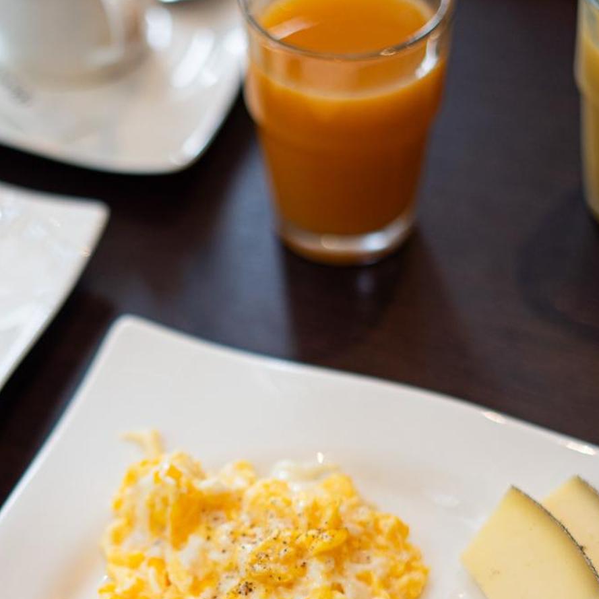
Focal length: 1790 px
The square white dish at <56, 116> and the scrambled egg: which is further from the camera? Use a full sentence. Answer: Comparing the square white dish at <56, 116> with the scrambled egg, the object at greater depth is the square white dish.
